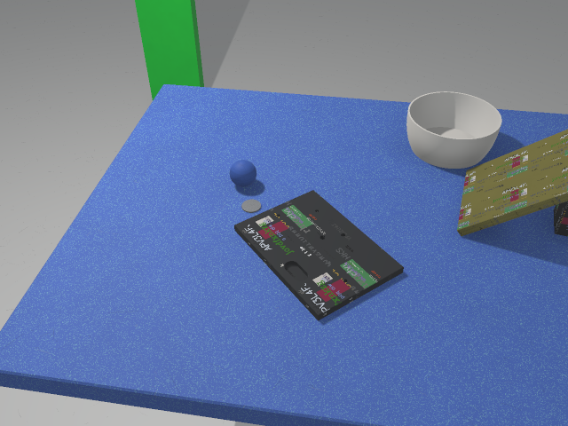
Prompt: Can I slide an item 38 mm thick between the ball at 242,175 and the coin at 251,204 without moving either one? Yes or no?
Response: No

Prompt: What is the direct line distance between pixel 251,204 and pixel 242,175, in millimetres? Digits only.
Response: 41

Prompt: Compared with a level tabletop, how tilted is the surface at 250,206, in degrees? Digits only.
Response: 1

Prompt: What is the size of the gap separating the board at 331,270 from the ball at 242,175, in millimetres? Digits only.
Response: 56

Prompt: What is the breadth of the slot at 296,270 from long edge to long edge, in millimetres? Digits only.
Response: 17

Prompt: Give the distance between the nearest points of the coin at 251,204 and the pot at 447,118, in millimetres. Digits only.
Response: 241

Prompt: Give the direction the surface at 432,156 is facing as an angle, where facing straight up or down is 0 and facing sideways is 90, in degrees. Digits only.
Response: 73

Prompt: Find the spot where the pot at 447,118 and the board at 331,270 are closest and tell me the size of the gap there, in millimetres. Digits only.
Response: 168

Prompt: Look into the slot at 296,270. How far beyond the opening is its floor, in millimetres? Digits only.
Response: 5

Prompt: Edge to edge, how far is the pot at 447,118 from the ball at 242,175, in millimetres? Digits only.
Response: 228

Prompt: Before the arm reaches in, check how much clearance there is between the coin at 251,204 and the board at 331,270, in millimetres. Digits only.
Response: 14

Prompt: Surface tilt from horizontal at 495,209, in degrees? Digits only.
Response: 40

